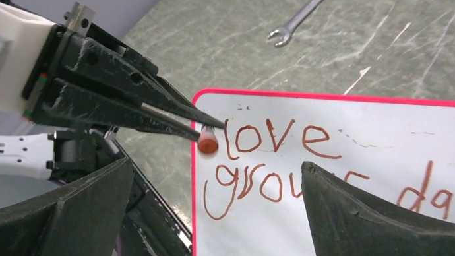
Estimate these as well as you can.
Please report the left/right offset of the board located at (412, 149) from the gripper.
Compared with the fingertips, the board sits off to the side by 20.3 centimetres to the right.
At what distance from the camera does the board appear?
The board is at a depth of 30.2 centimetres.
